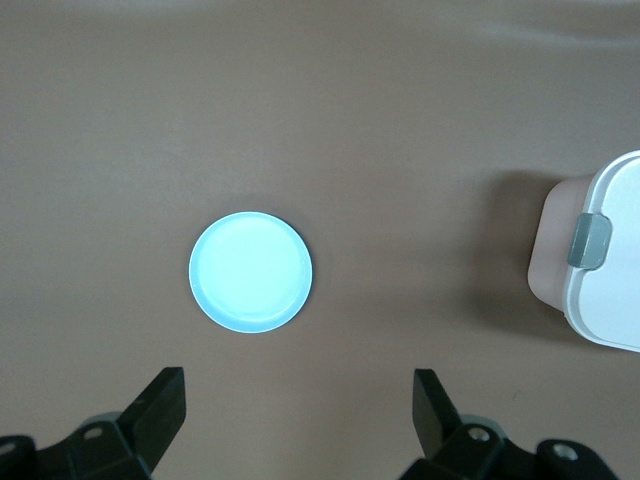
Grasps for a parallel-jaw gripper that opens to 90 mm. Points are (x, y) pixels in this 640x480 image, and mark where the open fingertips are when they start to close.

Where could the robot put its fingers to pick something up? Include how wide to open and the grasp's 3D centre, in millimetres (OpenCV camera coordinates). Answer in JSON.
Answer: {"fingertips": [[235, 333], [238, 308]], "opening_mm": 41, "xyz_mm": [-136, 120, 607]}

